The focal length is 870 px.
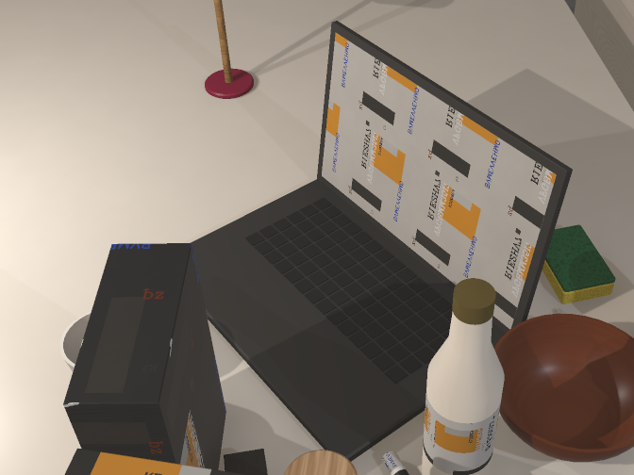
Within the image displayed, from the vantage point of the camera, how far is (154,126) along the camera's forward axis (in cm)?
117.8

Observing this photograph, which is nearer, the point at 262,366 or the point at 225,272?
the point at 262,366

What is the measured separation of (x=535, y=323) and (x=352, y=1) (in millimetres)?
765

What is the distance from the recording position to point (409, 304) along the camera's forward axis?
0.903 m

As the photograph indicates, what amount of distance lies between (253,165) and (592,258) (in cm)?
43.4

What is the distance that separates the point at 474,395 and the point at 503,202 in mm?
228

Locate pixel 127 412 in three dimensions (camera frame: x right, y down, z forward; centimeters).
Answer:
(-12.4, 11.5, 57.8)

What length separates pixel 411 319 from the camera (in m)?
0.889

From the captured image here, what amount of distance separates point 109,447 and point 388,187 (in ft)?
1.493

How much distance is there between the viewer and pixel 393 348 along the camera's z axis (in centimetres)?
86.2

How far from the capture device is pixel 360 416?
0.807 m

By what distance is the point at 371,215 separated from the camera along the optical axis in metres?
0.995

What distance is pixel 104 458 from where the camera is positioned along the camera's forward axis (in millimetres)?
442

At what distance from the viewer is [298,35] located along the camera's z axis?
1337 mm

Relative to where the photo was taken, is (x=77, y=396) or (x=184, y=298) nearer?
(x=77, y=396)

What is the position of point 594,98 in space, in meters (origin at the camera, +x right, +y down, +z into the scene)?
(0.382, -0.191, 1.181)

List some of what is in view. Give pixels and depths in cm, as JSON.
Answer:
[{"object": "bottle", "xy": [464, 388], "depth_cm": 65.2}, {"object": "box", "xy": [149, 362], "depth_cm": 59.5}, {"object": "bowl", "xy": [577, 387], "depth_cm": 82.5}]
